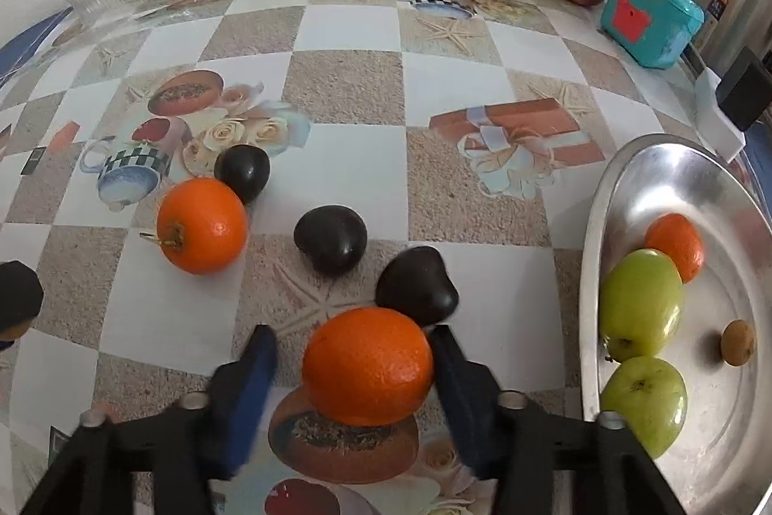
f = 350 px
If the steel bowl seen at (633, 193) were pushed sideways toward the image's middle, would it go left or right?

left

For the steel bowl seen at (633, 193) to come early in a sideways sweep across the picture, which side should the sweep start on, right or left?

right

